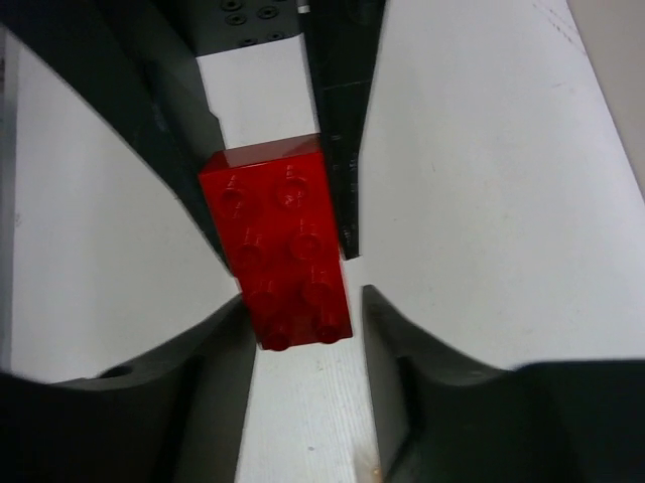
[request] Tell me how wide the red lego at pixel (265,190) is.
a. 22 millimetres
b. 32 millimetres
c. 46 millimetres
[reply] b
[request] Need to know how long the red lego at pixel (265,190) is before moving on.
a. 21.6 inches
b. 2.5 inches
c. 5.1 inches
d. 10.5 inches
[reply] b
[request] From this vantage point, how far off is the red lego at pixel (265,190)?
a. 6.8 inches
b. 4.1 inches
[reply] b
